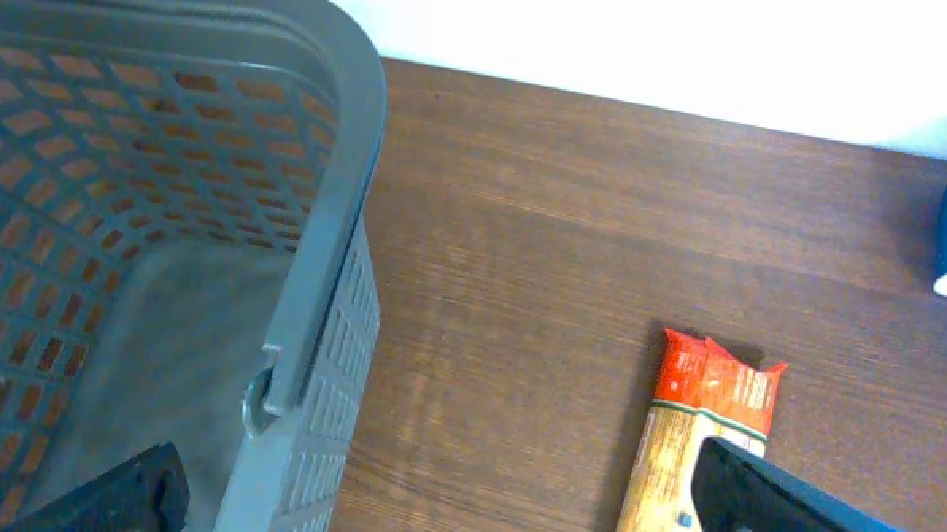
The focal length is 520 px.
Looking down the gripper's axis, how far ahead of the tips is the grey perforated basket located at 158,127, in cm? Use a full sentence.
The axial distance from the jaws to the grey perforated basket located at 158,127 is 25.7 cm.
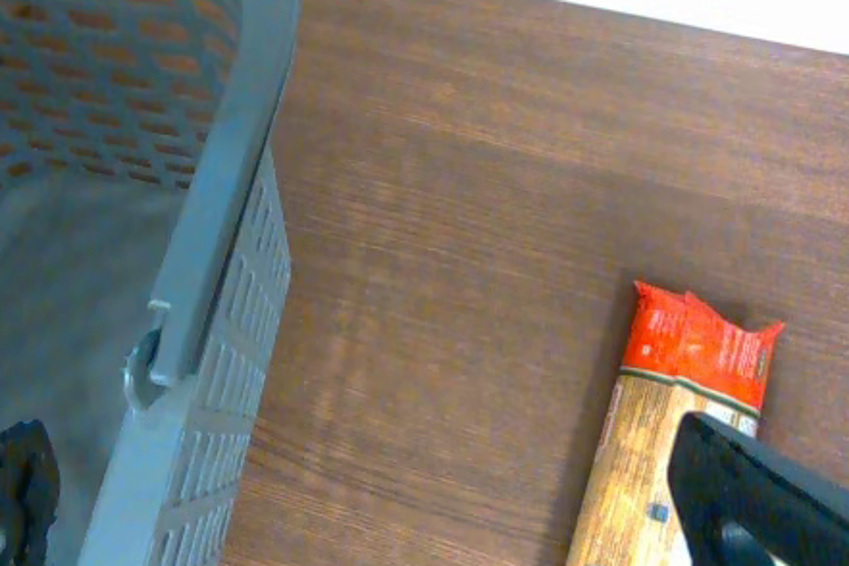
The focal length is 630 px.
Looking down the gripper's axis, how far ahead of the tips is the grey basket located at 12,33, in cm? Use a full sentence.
The axial distance from the jaws to the grey basket located at 12,33 is 25.5 cm.
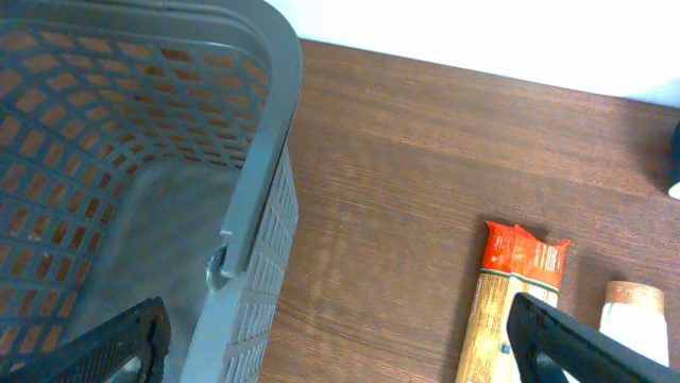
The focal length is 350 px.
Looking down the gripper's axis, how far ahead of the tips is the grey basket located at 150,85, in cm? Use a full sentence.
The axial distance from the jaws to the grey basket located at 150,85 is 25.1 cm.
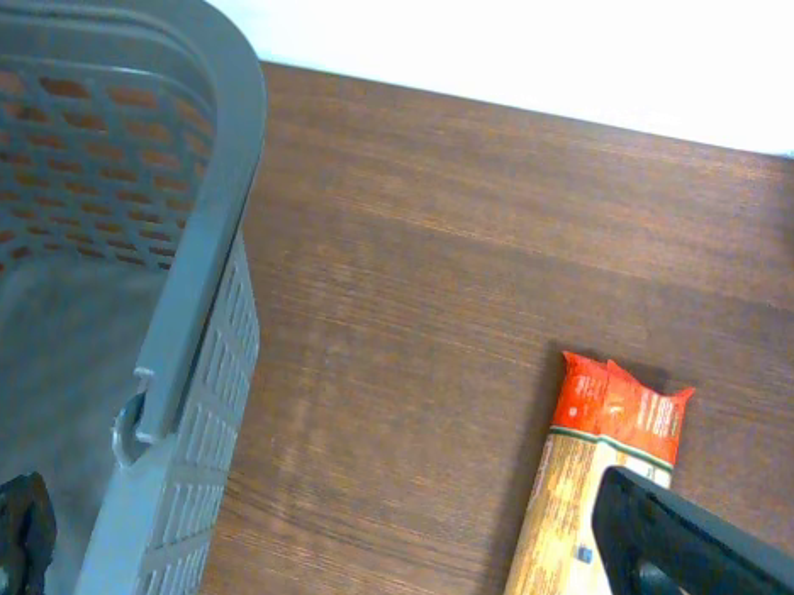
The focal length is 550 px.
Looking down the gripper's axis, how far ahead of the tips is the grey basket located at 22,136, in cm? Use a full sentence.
The axial distance from the jaws to the grey basket located at 22,136 is 25.6 cm.
